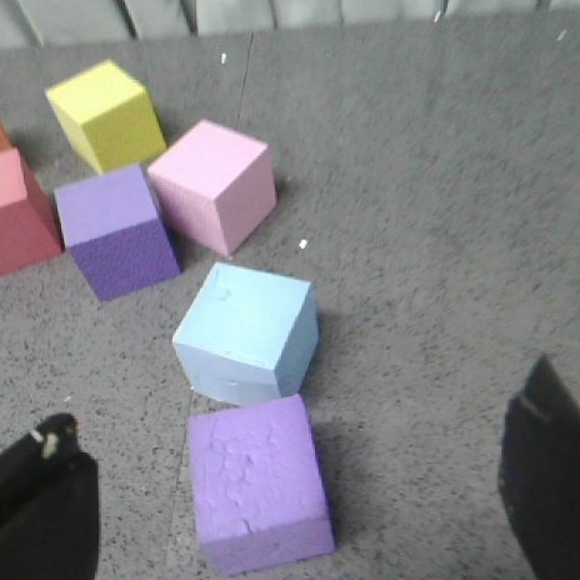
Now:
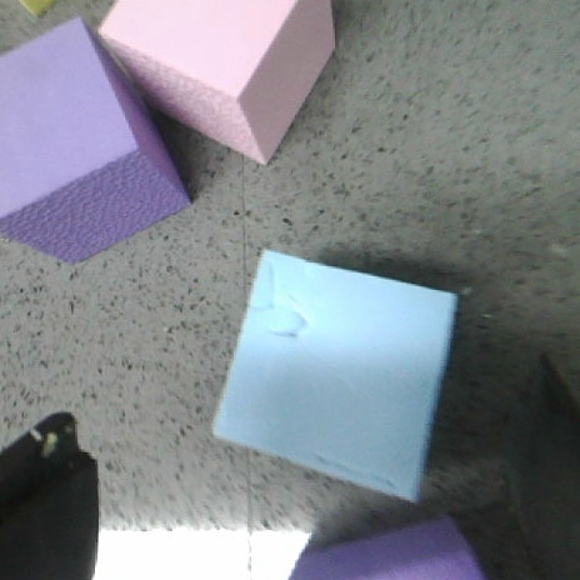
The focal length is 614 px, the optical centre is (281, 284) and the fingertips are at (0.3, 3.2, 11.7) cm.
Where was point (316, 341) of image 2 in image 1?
[235, 301]
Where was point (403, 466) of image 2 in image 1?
[271, 354]
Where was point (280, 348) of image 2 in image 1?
[216, 304]
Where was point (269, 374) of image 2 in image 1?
[208, 315]
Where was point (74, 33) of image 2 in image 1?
[134, 169]
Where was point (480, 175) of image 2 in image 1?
[350, 267]
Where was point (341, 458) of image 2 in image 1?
[240, 351]
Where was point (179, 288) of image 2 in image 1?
[164, 316]
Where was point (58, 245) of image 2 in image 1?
[97, 280]
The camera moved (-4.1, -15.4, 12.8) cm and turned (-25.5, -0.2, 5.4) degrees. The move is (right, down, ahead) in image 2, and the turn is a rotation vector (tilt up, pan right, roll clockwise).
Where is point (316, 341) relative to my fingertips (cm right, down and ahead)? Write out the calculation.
Match in image 1: (235, 301)
Lens distortion: small
With the camera's turn undone = (235, 301) rotated by (25.5, 0.2, -5.4) degrees = (221, 17)
Parallax in y = 17 − 341 = -324 px
Pixels from centre = 17 − 284 = -267 px
Depth = (focal length × move down − pixels from centre × move ahead) / parallax = (614 × (-15.4) − (-267) × 12.8) / (-324) = (-9455.6 − (-3417.6)) / (-324) = -6038 / (-324) = 18.6 cm
Right of the camera = (x − centre x) × depth / focal length = (316 − 281) × 18.6 / 614 = 1.1 cm
Down from the camera = (y − centre y) × depth / focal length = (341 − 284) × 18.6 / 614 = 1.7 cm
Offset = (right, down, depth) − fingertips = (1.1, 1.7, 18.6) − (0.3, 3.2, 11.7) = (0.8, -1.5, 6.9) cm
Between the fingers? no
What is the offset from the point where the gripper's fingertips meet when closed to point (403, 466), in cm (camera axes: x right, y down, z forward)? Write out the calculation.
Match in image 1: (271, 354)
Lens distortion: small
With the camera's turn undone = (271, 354) rotated by (25.5, 0.2, -5.4) degrees = (266, 74)
Parallax in y = 74 − 466 = -392 px
Pixels from centre = 74 − 284 = -210 px
Depth = (focal length × move down − pixels from centre × move ahead) / parallax = (614 × (-15.4) − (-210) × 12.8) / (-392) = (-9455.6 − (-2688)) / (-392) = -6767.6 / (-392) = 17.3 cm
Right of the camera = (x − centre x) × depth / focal length = (403 − 281) × 17.3 / 614 = 3.4 cm
Down from the camera = (y − centre y) × depth / focal length = (466 − 284) × 17.3 / 614 = 5.1 cm
Offset = (right, down, depth) − fingertips = (3.4, 5.1, 17.3) − (0.3, 3.2, 11.7) = (3.1, 1.9, 5.6) cm
Between the fingers? no
